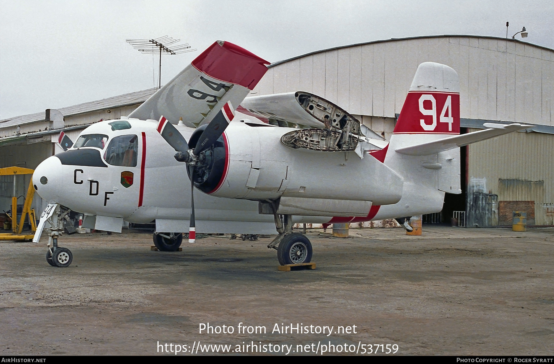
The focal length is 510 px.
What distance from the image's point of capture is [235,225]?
12.9m

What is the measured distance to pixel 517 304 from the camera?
8629 mm

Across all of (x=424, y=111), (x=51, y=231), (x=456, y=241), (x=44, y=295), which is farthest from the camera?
(x=456, y=241)

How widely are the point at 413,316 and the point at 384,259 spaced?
23.1 feet

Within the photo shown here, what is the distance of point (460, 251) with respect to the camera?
16915 millimetres

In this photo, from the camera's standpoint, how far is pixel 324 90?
26.0 metres

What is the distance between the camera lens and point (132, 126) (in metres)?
12.1

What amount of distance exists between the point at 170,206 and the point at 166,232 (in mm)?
2161

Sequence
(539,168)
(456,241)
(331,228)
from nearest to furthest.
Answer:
1. (456,241)
2. (331,228)
3. (539,168)

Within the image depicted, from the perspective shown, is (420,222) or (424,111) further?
(420,222)

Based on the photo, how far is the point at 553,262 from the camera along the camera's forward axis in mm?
14195

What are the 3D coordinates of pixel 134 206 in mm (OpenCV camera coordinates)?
(-3314, 572, 11965)

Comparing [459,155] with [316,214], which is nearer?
[316,214]

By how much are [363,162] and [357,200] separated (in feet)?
3.19

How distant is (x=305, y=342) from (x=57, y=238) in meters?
7.26

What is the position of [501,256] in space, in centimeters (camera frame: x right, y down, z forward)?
(681, 224, 1555)

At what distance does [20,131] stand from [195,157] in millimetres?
24321

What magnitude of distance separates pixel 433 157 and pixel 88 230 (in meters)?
14.4

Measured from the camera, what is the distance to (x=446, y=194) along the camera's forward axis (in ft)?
108

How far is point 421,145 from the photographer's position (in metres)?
13.4

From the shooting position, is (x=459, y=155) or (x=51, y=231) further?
(x=459, y=155)

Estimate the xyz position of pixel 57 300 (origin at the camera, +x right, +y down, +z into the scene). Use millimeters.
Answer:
(-3417, 1840, 8020)

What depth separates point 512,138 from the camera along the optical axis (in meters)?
28.9
